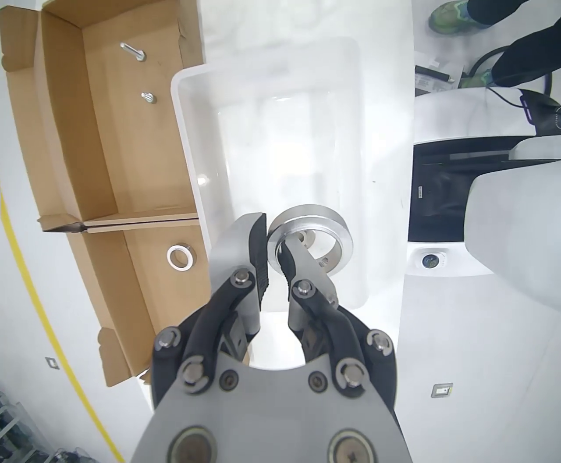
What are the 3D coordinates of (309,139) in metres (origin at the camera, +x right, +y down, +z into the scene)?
(0.053, -0.138, 0.301)

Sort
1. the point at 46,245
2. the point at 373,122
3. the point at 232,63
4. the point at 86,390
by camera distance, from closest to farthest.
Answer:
the point at 232,63 → the point at 373,122 → the point at 46,245 → the point at 86,390

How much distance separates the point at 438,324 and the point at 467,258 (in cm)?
69.0

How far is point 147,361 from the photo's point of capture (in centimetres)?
42.7

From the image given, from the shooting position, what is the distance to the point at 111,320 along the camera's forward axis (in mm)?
369

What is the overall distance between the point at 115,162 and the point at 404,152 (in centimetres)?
46.3

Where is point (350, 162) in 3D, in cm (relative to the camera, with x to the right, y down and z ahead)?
(11.2, -10.5, 30.3)

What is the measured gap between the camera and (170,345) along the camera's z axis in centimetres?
7.2

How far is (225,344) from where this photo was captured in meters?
0.07

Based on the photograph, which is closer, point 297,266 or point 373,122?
point 297,266

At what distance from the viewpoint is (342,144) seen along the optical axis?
0.30 metres

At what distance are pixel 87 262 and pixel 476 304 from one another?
160.3cm

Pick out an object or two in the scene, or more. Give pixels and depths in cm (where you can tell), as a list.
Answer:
- metal ring (312,232)
- box (104,154): 34.7 cm
- long bolt (130,51): 27.3 cm
- short bolt (148,96): 30.1 cm
- divider (140,220): 29.9 cm
- tray (184,132): 23.3 cm

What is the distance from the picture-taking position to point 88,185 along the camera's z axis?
0.33 metres

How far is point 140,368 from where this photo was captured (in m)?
0.41

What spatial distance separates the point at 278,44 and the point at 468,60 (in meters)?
1.07

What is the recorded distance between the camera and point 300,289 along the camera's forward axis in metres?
0.09

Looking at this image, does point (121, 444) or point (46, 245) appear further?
point (121, 444)
